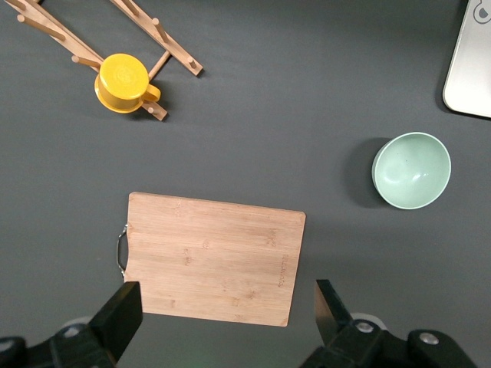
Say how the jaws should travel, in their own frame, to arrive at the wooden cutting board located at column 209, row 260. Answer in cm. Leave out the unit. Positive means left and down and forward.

6.5, 11.4, 40.0

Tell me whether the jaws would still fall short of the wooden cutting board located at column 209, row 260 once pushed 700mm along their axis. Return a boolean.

False

